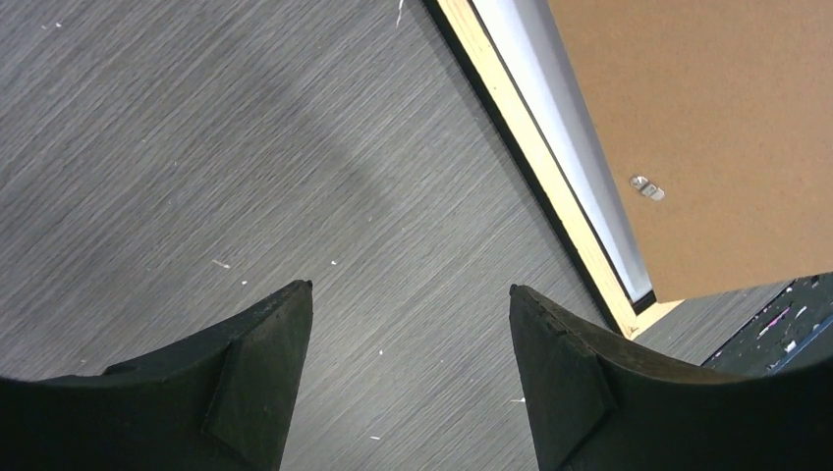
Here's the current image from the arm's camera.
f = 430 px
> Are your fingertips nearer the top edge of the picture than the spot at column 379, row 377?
yes
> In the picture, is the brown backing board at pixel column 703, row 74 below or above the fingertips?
above
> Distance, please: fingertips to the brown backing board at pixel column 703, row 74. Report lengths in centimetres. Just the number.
19.3
